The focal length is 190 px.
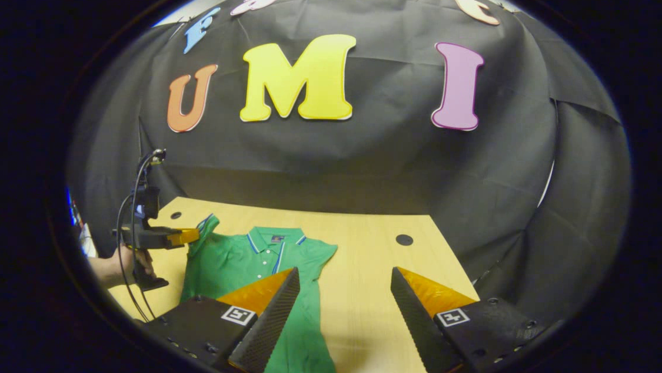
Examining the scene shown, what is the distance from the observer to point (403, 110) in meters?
0.43

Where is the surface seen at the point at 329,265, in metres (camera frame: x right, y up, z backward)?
(-0.006, -0.218, -0.423)

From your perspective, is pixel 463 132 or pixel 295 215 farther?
pixel 295 215

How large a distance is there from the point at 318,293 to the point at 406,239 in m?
0.32

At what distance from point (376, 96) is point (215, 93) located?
1.700ft

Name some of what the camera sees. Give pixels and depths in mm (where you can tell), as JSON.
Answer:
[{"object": "raised sleeve", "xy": [202, 228]}, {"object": "shirt", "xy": [246, 267], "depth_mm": 380}, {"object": "tabletop", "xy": [370, 267], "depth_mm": 414}]

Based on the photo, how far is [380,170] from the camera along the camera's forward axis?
0.53m

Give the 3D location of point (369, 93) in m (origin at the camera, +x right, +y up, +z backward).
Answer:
(0.094, 0.274, -0.429)

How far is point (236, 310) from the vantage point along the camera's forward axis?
0.218 ft

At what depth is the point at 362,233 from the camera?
1.777 ft

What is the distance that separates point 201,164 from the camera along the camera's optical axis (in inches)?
22.51

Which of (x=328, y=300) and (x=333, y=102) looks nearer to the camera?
(x=328, y=300)

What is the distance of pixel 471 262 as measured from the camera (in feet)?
1.82

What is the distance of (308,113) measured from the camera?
471 mm

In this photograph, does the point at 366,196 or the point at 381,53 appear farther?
the point at 366,196

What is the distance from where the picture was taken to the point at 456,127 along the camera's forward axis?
0.42m

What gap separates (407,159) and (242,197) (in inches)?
22.64

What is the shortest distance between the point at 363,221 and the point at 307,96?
0.46 m
